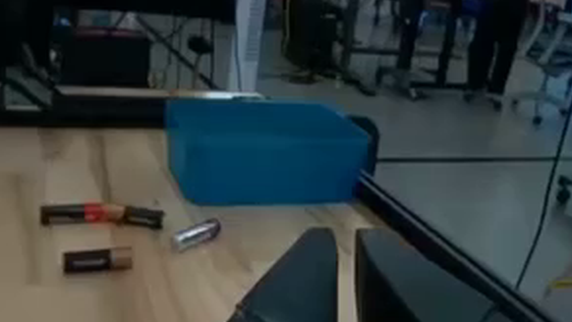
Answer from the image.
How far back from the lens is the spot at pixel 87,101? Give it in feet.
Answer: 2.6 ft
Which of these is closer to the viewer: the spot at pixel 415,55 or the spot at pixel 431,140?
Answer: the spot at pixel 431,140
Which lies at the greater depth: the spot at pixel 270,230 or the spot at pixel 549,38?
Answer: the spot at pixel 549,38
